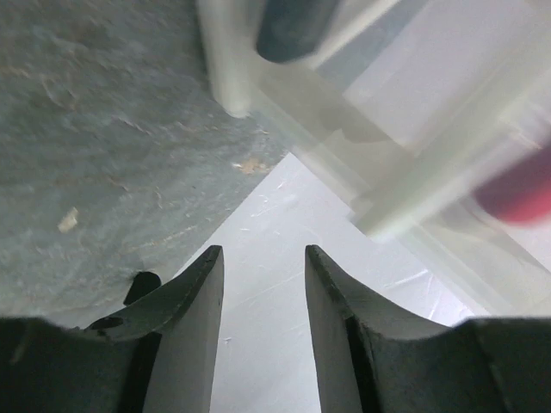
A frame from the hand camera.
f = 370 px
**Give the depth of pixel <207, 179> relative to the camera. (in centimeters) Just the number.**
19.2

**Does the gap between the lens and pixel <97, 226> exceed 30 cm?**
no

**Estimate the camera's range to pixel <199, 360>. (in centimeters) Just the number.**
9.2

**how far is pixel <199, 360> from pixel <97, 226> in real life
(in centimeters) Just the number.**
7.5

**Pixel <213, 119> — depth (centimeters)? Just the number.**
15.1

